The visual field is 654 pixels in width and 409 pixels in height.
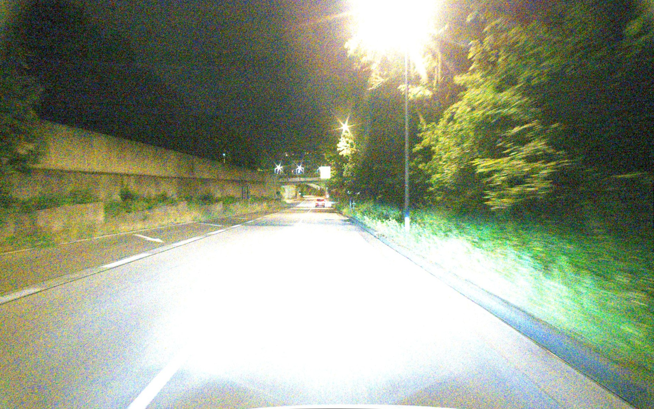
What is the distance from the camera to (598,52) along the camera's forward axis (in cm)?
969

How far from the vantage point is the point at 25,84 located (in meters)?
17.8

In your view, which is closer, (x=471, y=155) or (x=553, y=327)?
(x=553, y=327)

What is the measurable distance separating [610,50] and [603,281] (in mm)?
5270

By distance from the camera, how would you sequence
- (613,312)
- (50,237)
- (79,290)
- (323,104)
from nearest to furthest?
(613,312)
(79,290)
(50,237)
(323,104)

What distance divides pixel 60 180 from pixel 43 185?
149 cm

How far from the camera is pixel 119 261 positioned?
13346 mm

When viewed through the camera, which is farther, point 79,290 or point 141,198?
point 141,198

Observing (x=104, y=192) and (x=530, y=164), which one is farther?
(x=104, y=192)

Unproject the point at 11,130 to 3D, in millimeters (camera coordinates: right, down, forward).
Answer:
(-10047, -2107, 17200)

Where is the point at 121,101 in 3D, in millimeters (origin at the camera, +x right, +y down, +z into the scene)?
(-21068, -9553, 55032)

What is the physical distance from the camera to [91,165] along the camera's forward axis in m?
27.7

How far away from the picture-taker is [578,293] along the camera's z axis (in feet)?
20.5

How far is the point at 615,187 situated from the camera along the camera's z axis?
921 centimetres

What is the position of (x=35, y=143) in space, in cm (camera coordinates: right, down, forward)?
(-1005, -186, 1865)

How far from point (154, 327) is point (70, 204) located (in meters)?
16.8

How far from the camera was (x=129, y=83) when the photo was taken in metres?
55.4

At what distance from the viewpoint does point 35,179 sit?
2178 cm

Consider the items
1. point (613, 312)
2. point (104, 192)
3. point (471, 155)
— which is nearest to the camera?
point (613, 312)

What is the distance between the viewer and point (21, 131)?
17665 mm

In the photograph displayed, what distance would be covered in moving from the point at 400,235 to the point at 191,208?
24.2m

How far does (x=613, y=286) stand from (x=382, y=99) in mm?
23874

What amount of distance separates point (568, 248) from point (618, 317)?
4254 millimetres
